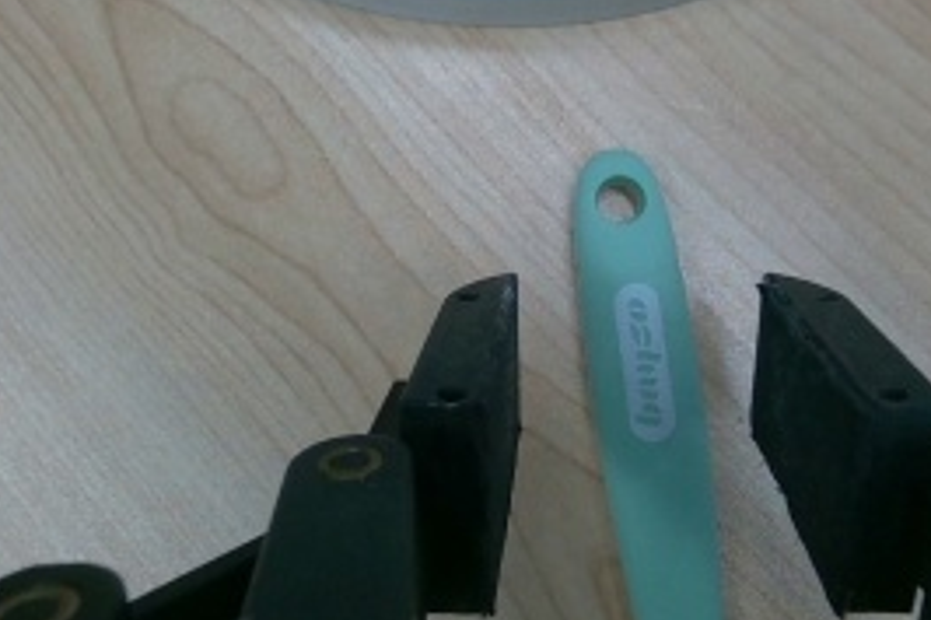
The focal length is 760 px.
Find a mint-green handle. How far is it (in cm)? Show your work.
Location: (631, 288)
Edge pixels: (604, 437), (704, 422)
Size in the image = √((704 − 604)² + (437 − 422)²) = 101 px
True size ≈ 1.6 cm
Distance = focal length × true size / size in the image = 760 × 1.6 / 101 = 12.0 cm
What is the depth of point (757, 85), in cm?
13.2
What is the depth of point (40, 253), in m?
0.124
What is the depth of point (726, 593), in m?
0.125
